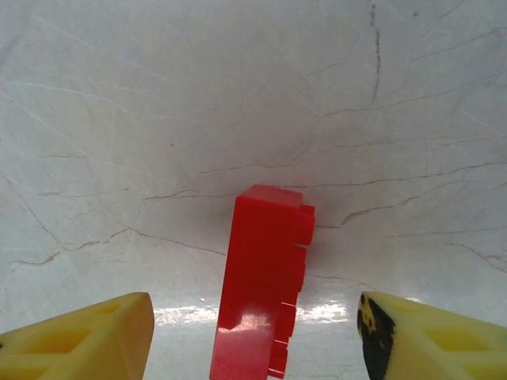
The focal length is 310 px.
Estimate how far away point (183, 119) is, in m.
0.12
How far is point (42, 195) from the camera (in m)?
0.14
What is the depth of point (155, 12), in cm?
12.0
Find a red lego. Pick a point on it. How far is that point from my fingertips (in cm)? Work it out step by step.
Where the fingertips would meet: at (254, 308), depth ~ 9.3 cm
Red lego: at (273, 222), depth ~ 9.1 cm
Forward = object depth - fingertip depth = 9.1 - 9.3 = -0.2 cm
Right of the fingertips ~ 0.5 cm
Down from the fingertips ~ -2.6 cm
Straight-line distance = sqrt(forward**2 + right**2 + down**2) = sqrt((-0.2)**2 + 0.5**2 + (-2.6)**2) = 2.7 cm
